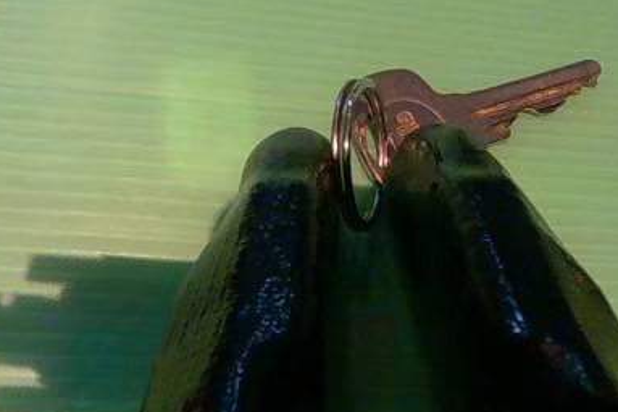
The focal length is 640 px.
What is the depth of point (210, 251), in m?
0.083
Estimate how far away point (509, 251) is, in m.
0.066
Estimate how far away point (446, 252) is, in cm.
7.4
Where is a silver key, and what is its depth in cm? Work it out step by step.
Location: (486, 112)
Opposite edges: (385, 114), (576, 92)
Size in the image = sqrt((576 - 385)^2 + (114 - 92)^2) = 192 px
Real size: about 3.4 cm
Distance = focal length * real size / size in the image = 640 * 3.4 / 192 = 11.3 cm
